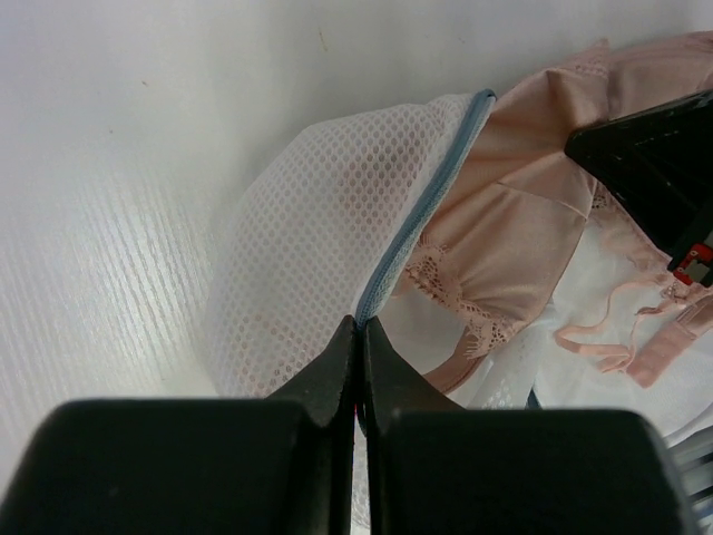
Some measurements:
1. Calculate the distance from pixel x=29, y=138 to pixel x=124, y=312. (Unit: meters)
Approx. 0.085m
2. Depth of pixel x=124, y=312 from the viewer, in meters?
Approx. 0.206m
3. Find the difference in distance from the camera, pixel x=344, y=331 versus pixel x=38, y=494. (Unit: meters)
Approx. 0.095m
4. At what distance from the camera does pixel x=90, y=324 appear, in meters?
Approx. 0.203m
5. camera to pixel x=29, y=138 distance pls
(Unit: meters)
Approx. 0.185m
6. What's the range from the camera to pixel x=350, y=88, in meters?
Approx. 0.219m
7. is the camera less than 0.1m away from pixel x=342, y=299
(yes/no)
No
